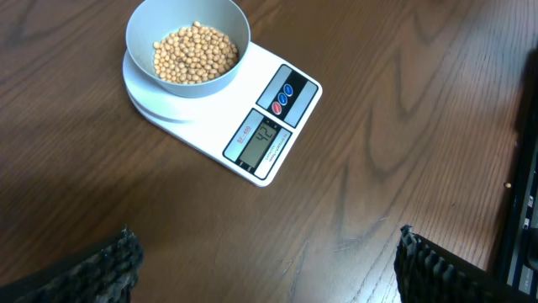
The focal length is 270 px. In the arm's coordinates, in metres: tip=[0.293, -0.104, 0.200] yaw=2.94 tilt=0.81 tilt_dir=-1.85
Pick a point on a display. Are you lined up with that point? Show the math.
Display: at (253, 152)
Where the gripper would land if lowered straight down: (253, 251)
Error right in the picture: about -0.004 m
Error up in the picture: about 0.103 m
Picture right, in the arm's axes = (cos(yaw), sin(yaw)) = (cos(2.94), sin(2.94)) = (-0.980, 0.200)
Picture up, in the arm's axes = (-sin(yaw), cos(yaw)) = (-0.200, -0.980)
Move = error right * picture right + error up * picture up = -0.004 * (-0.980, 0.200) + 0.103 * (-0.200, -0.980) = (-0.017, -0.102) m
New position = tip + move = (0.293, -0.104) + (-0.017, -0.102) = (0.276, -0.206) m
Length of the move = sqrt((-0.017)^2 + (-0.102)^2) = 0.103 m
Lined up (within 0.02 m)? 0.103 >= 0.02, so no
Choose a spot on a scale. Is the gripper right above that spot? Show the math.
Scale: at (241, 123)
Where the gripper would land if lowered straight down: (253, 251)
Error right in the picture: about -0.018 m
Error up in the picture: about 0.136 m
Picture right, in the arm's axes = (cos(yaw), sin(yaw)) = (cos(2.94), sin(2.94)) = (-0.980, 0.200)
Picture up, in the arm's axes = (-sin(yaw), cos(yaw)) = (-0.200, -0.980)
Move = error right * picture right + error up * picture up = -0.018 * (-0.980, 0.200) + 0.136 * (-0.200, -0.980) = (-0.010, -0.137) m
New position = tip + move = (0.293, -0.104) + (-0.010, -0.137) = (0.283, -0.241) m
Length of the move = sqrt((-0.010)^2 + (-0.137)^2) = 0.137 m
Lined up (within 0.02 m)? 0.137 >= 0.02, so no
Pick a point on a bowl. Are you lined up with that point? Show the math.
Bowl: at (161, 16)
Where the gripper would land if lowered straight down: (253, 251)
Error right in the picture: about -0.109 m
Error up in the picture: about 0.238 m
Picture right, in the arm's axes = (cos(yaw), sin(yaw)) = (cos(2.94), sin(2.94)) = (-0.980, 0.200)
Picture up, in the arm's axes = (-sin(yaw), cos(yaw)) = (-0.200, -0.980)
Move = error right * picture right + error up * picture up = -0.109 * (-0.980, 0.200) + 0.238 * (-0.200, -0.980) = (0.059, -0.255) m
New position = tip + move = (0.293, -0.104) + (0.059, -0.255) = (0.352, -0.359) m
Length of the move = sqrt(0.059^2 + (-0.255)^2) = 0.262 m
Lined up (within 0.02 m)? 0.262 >= 0.02, so no
